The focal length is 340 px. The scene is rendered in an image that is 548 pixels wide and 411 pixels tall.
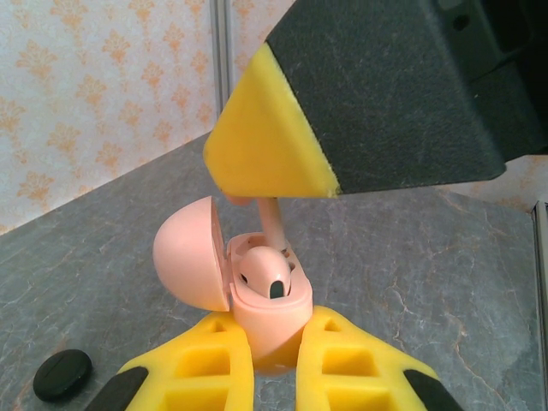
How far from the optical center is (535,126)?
0.065m

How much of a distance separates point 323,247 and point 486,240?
0.867ft

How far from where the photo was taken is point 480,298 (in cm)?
43.4

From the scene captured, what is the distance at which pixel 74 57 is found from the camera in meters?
0.550

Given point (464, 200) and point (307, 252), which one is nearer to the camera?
point (307, 252)

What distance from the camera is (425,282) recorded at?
1.483ft

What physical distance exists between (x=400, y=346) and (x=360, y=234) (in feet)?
0.644

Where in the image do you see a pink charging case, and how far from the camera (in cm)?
[270, 321], 7.5 cm

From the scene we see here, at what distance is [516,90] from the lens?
63 mm

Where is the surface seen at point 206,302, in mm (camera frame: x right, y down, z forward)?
(-14, 21, 75)

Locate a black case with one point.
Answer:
(62, 374)

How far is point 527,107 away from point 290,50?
4.7 cm

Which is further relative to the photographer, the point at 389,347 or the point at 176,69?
the point at 176,69

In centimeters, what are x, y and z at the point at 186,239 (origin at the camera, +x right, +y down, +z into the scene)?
(-1.9, 0.7, 7.6)

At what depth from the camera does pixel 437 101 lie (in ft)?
0.202

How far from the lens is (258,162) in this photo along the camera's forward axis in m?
0.079

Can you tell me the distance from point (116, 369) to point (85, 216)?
0.301 m

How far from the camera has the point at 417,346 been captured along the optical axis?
14.77 inches

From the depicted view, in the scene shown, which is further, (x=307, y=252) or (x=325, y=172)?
(x=307, y=252)
